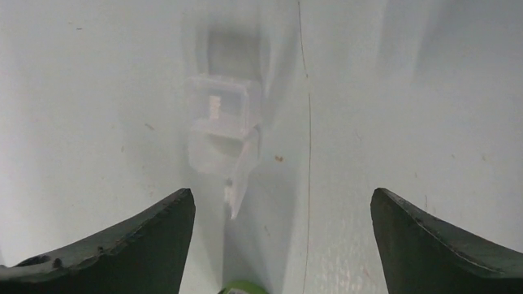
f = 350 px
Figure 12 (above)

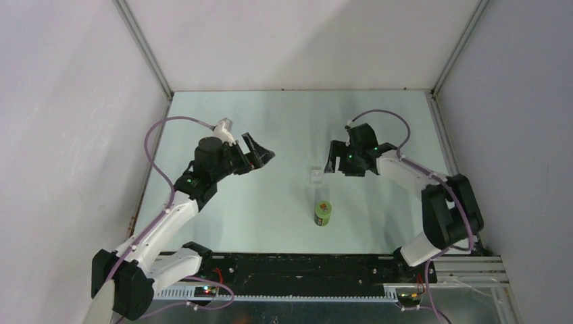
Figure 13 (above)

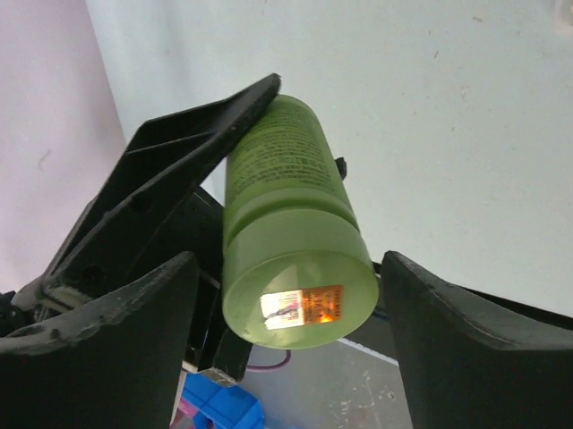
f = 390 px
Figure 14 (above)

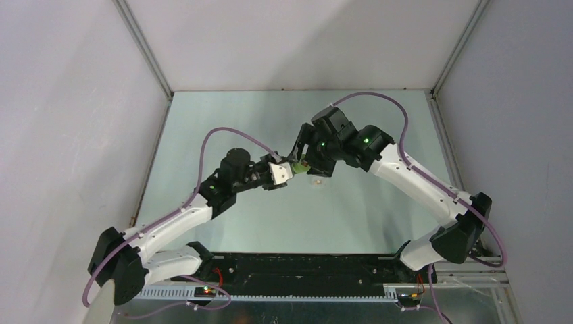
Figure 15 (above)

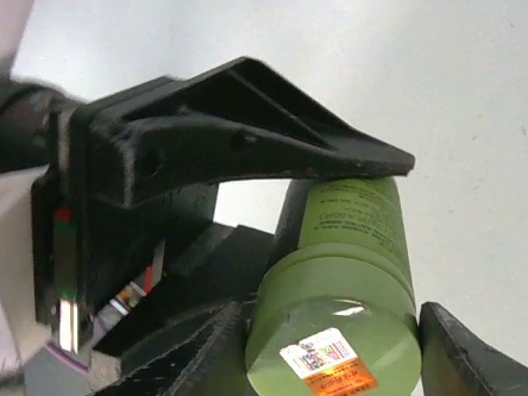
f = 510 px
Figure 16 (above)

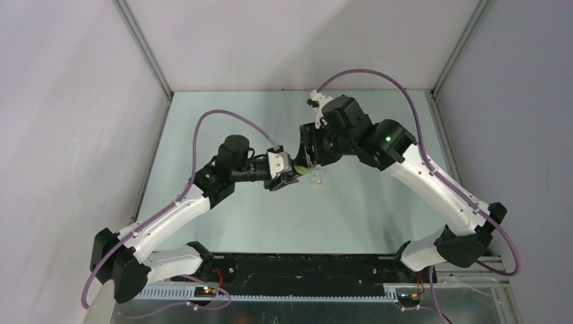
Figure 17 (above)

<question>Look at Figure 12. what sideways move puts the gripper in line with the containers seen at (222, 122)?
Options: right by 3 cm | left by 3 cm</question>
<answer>left by 3 cm</answer>
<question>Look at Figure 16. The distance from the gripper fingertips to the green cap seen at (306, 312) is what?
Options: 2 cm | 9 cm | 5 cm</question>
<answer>2 cm</answer>
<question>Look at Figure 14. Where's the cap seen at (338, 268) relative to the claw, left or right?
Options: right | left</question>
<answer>right</answer>
